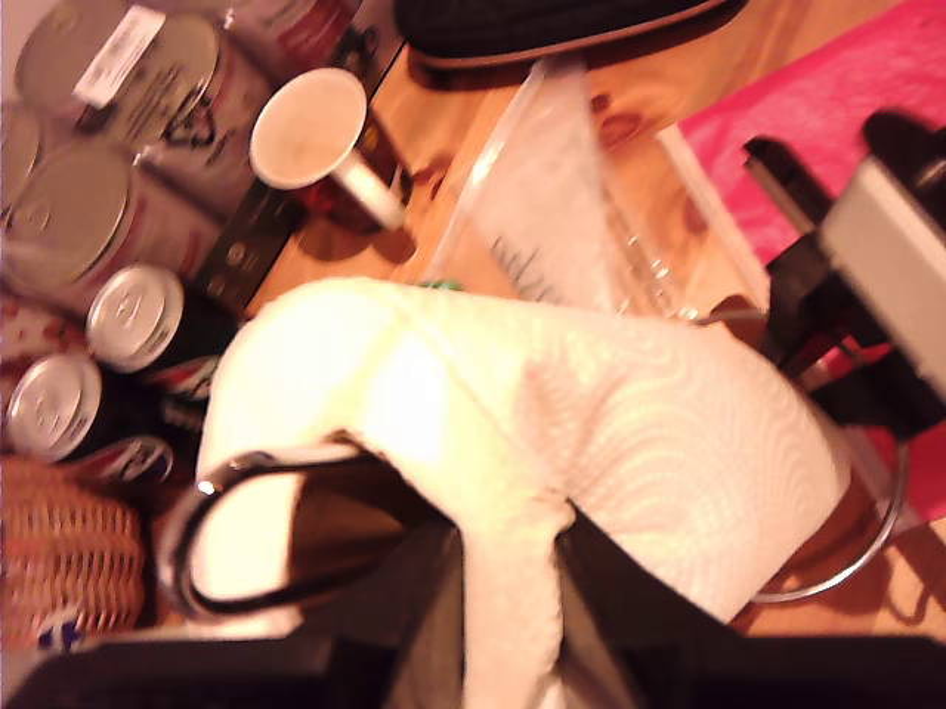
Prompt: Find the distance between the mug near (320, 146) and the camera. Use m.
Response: 0.413m

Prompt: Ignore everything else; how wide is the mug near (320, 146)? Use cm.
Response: 7.4cm

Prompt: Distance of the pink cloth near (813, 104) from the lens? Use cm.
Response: 38.6cm

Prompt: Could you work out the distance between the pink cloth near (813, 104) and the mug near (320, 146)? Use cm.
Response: 29.2cm

